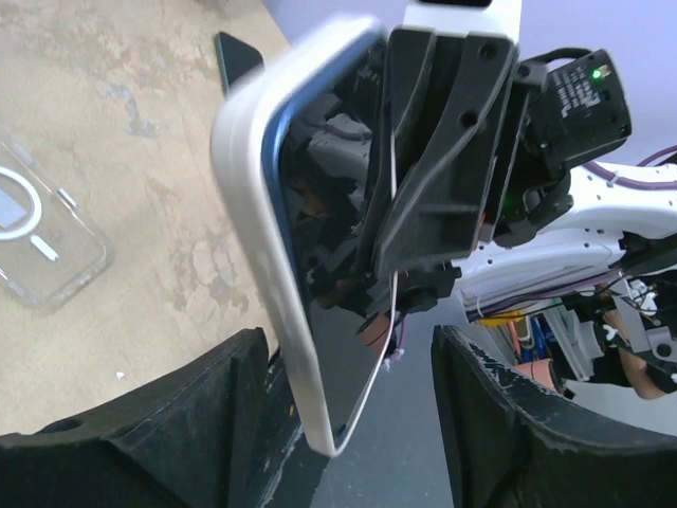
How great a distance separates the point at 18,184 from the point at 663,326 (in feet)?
3.04

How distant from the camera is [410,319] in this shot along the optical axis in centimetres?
69.7

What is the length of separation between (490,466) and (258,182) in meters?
0.07

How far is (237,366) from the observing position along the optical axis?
120 millimetres

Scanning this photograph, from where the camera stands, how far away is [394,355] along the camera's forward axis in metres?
0.61

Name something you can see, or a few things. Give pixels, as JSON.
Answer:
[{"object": "white ring", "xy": [10, 216]}]

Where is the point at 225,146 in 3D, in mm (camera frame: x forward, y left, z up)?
(91, 22, 21)

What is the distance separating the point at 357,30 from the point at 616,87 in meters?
0.21

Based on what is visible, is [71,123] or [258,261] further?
[71,123]

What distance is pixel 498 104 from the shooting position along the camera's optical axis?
198 mm

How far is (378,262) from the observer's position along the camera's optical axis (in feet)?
0.52

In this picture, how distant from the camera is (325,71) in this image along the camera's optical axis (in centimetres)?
10.2

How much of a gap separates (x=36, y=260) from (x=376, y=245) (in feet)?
0.93

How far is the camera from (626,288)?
75.9 centimetres

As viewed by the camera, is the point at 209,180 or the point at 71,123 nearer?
the point at 71,123

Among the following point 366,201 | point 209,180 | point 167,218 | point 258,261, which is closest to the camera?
point 258,261

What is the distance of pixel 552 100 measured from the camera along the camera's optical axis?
0.26 m

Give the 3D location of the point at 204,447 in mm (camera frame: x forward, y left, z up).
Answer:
(97, 28, -40)
